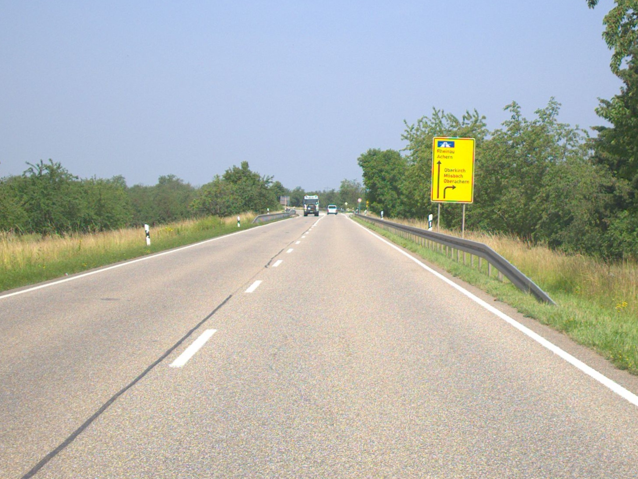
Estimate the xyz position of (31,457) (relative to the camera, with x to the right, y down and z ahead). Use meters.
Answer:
(-1.71, 1.29, 9.05)

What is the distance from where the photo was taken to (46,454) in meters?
9.13

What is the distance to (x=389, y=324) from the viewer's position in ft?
63.4

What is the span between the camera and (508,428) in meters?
10.4

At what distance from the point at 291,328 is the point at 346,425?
26.4ft

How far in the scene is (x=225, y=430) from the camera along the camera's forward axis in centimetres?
1025

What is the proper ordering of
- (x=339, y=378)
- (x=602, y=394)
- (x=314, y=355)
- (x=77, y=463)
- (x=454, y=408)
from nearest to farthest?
(x=77, y=463) < (x=454, y=408) < (x=602, y=394) < (x=339, y=378) < (x=314, y=355)

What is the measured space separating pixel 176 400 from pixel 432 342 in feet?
18.6

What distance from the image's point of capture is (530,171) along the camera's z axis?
63.5 metres

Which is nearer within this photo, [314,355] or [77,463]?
[77,463]

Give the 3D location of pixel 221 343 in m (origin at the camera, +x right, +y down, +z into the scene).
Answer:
(-1.06, 1.12, 16.48)

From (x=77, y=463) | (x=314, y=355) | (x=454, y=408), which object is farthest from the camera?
(x=314, y=355)

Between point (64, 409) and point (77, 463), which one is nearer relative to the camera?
point (77, 463)

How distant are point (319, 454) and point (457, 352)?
21.5ft

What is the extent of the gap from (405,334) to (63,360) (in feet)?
15.6

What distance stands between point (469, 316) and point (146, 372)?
8026 millimetres

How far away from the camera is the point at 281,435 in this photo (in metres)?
10.1

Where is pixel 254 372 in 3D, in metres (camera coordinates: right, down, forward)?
(-0.59, 1.20, 13.81)

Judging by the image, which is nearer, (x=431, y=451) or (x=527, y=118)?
(x=431, y=451)

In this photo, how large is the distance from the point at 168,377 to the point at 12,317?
7.05 meters

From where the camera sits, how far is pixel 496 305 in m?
23.1

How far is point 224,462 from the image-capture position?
898 cm

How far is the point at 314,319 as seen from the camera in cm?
1965
